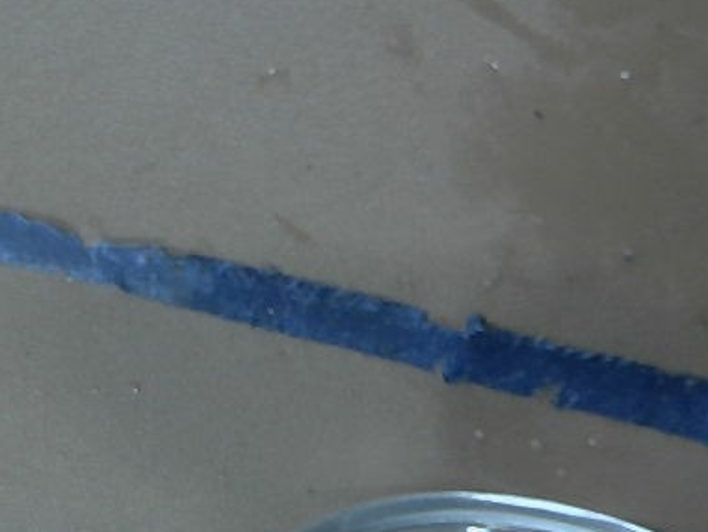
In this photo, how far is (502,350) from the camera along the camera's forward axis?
137 mm

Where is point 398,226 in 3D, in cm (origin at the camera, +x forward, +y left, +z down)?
(13.8, -0.7, -0.6)

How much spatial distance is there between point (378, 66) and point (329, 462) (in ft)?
0.220

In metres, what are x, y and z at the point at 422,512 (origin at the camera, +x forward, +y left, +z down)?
(0.142, -0.011, 0.040)

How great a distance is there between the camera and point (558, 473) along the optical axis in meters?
0.138

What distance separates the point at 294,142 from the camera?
0.460 feet

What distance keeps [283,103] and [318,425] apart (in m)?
0.054

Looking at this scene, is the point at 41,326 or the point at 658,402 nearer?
the point at 658,402

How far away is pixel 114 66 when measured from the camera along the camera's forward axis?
14.7 centimetres

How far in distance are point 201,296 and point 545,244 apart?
0.059 metres

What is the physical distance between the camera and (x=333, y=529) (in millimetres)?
144

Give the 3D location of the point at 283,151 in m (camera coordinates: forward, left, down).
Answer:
(0.141, 0.011, -0.019)

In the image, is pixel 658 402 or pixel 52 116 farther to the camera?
pixel 52 116

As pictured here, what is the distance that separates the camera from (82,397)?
6.43 inches

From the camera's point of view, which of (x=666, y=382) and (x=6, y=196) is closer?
(x=666, y=382)

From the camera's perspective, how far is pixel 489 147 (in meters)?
0.131

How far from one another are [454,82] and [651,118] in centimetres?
3.0

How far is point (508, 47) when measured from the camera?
12.6cm

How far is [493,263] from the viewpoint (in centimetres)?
13.4

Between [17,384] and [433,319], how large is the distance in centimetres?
8.0
